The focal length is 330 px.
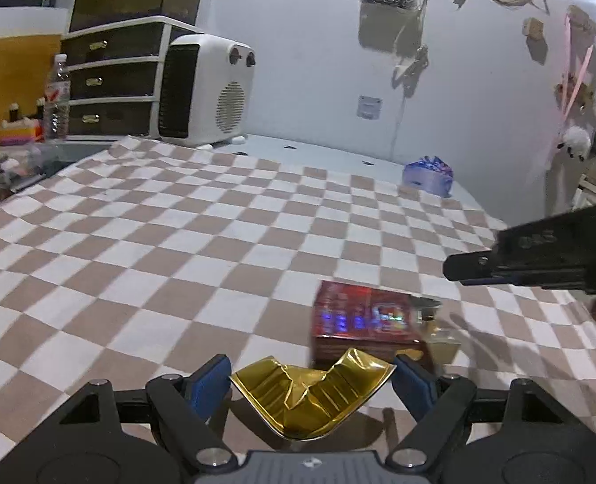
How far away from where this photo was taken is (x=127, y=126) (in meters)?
0.65

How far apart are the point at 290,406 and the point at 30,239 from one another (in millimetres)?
301

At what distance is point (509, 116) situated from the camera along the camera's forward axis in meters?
0.69

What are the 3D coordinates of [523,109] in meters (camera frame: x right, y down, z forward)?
(0.582, -0.372, 0.673)

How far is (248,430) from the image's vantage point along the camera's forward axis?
0.448 ft

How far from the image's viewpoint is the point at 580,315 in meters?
0.27

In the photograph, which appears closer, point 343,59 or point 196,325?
point 196,325

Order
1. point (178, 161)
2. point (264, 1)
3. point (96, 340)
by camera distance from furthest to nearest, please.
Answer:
1. point (264, 1)
2. point (178, 161)
3. point (96, 340)

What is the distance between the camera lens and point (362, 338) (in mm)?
165

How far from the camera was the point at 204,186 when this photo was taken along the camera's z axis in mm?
414

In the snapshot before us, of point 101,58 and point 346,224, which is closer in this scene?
point 346,224

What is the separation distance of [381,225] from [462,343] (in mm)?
199

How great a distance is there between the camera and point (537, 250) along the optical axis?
129 mm

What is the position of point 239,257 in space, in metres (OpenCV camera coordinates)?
(-0.049, 0.013, 0.275)

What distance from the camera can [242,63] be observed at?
0.60m

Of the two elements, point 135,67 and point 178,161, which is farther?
point 135,67

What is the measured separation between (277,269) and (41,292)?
0.632 ft

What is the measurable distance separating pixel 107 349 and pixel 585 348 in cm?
40.3

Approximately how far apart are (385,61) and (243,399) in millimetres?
808

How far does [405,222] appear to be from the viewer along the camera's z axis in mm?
411

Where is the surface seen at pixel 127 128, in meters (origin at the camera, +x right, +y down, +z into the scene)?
(-0.381, -0.265, 0.646)

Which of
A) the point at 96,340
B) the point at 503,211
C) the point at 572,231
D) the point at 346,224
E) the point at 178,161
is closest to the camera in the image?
the point at 572,231

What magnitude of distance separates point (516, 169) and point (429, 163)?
414mm
